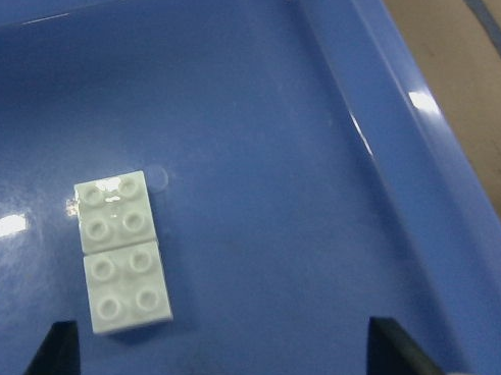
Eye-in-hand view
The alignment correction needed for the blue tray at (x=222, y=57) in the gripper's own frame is 0.8 centimetres right and 10.2 centimetres up.
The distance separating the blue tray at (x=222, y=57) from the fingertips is 15.4 centimetres.
